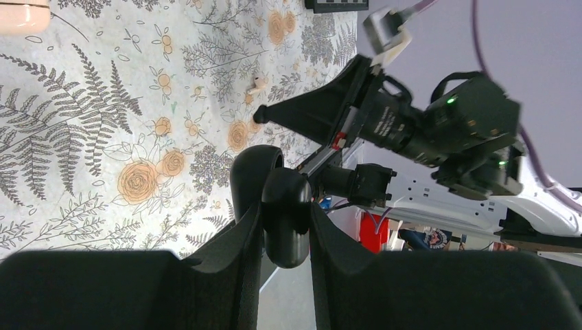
Seen from the camera, point [248, 72] lies at a depth of 388 millimeters.
Seen from the camera, point [270, 282] lies at a depth of 522 millimeters.
Seen from the camera, point [364, 128] lies at a depth of 315 millimeters.
Seen from the camera, point [321, 306] lies at a depth of 93 millimeters.
Seen from the camera, point [220, 194] lies at a depth of 375 millimeters.
